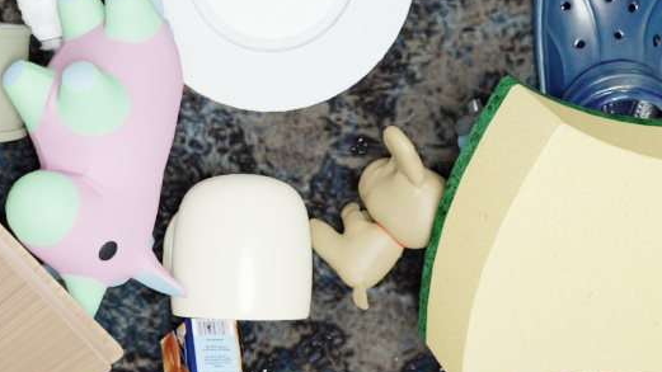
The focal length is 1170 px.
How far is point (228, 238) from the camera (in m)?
0.778
